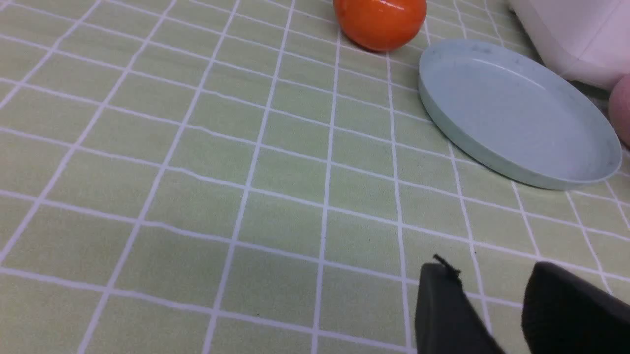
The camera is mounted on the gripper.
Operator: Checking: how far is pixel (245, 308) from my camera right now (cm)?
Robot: 21.0
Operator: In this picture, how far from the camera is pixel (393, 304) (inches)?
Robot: 9.4
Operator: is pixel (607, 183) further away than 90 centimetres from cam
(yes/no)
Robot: no
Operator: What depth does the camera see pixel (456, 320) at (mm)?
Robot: 89
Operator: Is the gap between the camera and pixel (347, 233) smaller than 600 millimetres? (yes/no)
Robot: yes
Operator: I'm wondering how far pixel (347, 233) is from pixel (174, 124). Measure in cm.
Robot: 12.9
